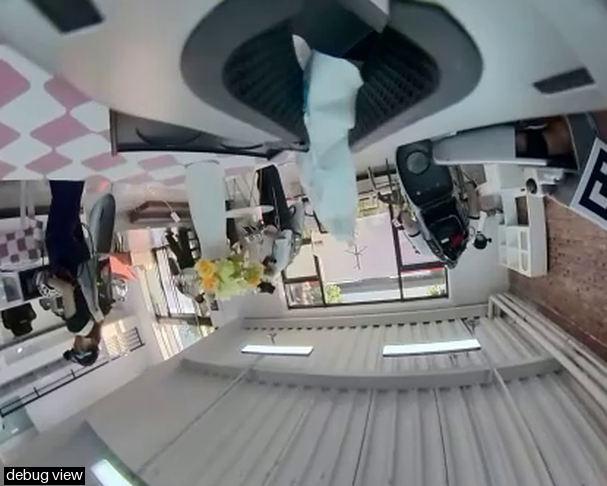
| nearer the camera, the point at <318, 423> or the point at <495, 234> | the point at <318, 423> |
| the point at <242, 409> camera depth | 2.36 m |
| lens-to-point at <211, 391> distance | 2.78 m |
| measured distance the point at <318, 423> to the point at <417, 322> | 2.78 m |
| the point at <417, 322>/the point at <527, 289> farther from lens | the point at <417, 322> |
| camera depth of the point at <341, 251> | 4.40 m |
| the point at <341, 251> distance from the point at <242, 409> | 3.23 m |
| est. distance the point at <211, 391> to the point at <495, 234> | 5.45 m |
